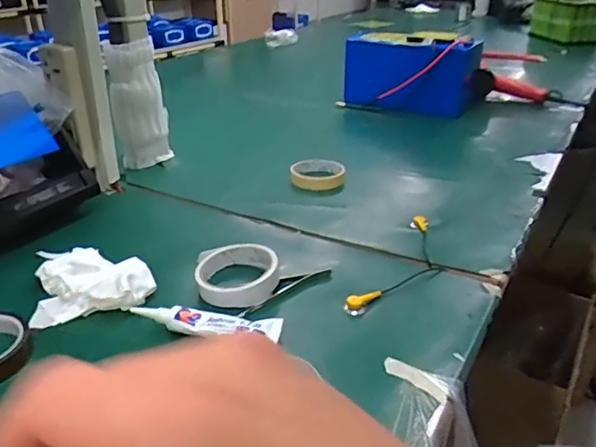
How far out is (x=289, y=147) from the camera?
73.71 inches

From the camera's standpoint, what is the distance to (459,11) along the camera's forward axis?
6.769 feet

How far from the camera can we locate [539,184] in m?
0.814

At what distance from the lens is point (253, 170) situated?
2.029 metres

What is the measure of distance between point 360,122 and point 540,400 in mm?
641

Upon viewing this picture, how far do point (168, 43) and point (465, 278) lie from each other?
1912mm

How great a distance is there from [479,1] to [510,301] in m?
1.322

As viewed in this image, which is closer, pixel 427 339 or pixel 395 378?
pixel 395 378

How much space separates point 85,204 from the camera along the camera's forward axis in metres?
0.765

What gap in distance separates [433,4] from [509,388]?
5.670ft

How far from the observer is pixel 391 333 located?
535 millimetres

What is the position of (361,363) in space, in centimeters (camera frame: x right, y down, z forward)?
(5.9, 13.0, 50.5)

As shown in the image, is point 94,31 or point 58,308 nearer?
point 58,308

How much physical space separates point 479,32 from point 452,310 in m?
1.759

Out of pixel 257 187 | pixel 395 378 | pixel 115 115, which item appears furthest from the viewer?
pixel 257 187

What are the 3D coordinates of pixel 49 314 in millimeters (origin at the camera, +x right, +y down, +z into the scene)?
(-252, 93, 554)

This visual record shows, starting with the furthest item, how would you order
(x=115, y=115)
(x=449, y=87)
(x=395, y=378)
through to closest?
(x=449, y=87) > (x=115, y=115) > (x=395, y=378)

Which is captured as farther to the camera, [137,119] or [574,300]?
[574,300]

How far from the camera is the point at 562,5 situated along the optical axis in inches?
60.02

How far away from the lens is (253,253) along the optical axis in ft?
2.010

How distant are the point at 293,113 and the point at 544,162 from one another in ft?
3.513

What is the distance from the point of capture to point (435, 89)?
1060mm

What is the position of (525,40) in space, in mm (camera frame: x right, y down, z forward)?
(744, -599, 1783)
